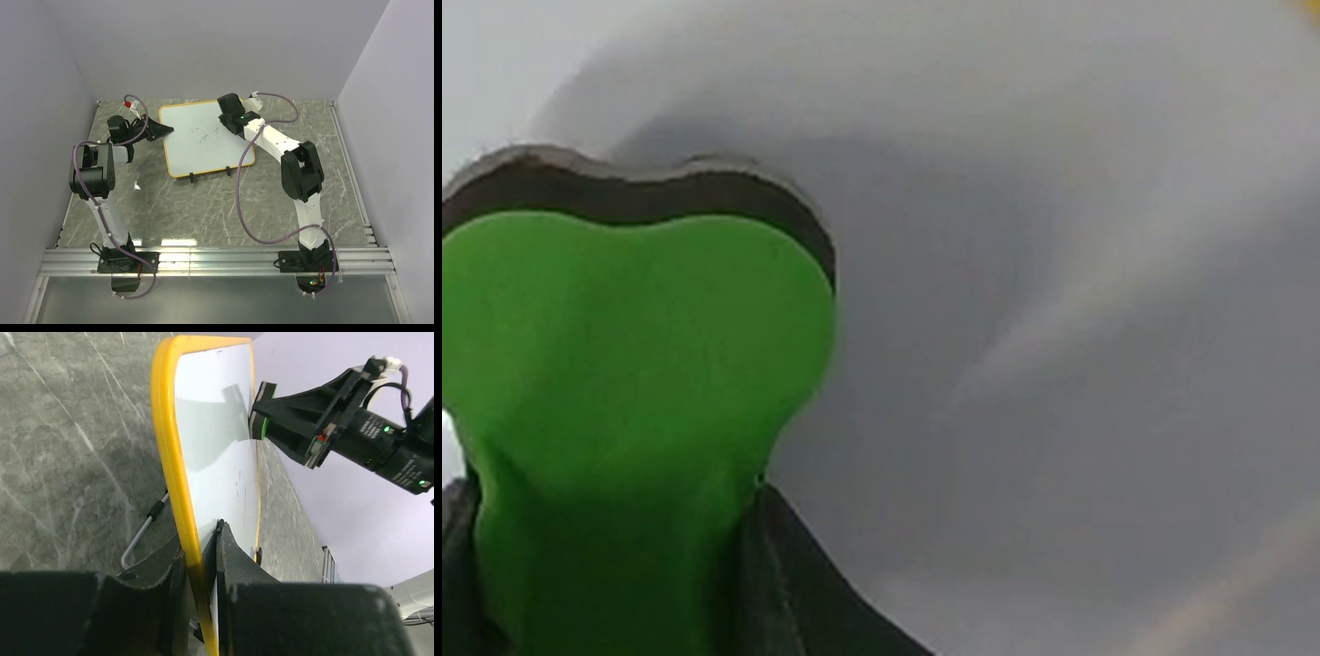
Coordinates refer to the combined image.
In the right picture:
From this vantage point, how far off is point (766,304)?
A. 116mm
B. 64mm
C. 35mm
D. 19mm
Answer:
A. 116mm
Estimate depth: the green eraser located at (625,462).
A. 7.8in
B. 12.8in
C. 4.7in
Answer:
C. 4.7in
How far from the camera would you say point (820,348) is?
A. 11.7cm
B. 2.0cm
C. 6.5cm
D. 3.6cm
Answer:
A. 11.7cm
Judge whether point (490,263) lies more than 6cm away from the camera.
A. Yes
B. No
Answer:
A. Yes
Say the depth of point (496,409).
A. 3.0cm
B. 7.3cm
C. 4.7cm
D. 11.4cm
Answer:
D. 11.4cm
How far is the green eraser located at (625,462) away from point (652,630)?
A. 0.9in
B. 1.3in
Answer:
A. 0.9in
